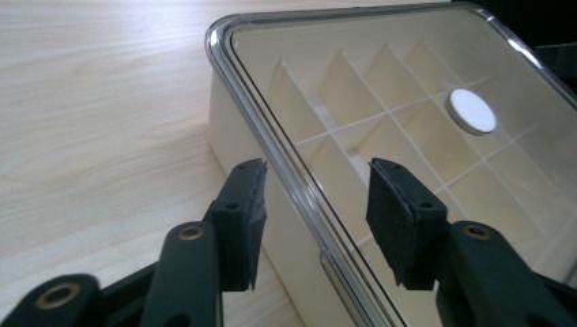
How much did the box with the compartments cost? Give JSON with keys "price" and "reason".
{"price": null, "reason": "can't tell the price from the photo"}
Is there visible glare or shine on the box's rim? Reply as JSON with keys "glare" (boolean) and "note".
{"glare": true, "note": "bright reflections along the shiny rim"}
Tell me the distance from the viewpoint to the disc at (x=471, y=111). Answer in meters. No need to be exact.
0.19 m
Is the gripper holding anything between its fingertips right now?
No, the fingers are open with nothing gripped between them.
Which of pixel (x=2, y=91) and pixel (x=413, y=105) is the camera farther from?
pixel (x=413, y=105)
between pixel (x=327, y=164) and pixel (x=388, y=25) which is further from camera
pixel (x=388, y=25)
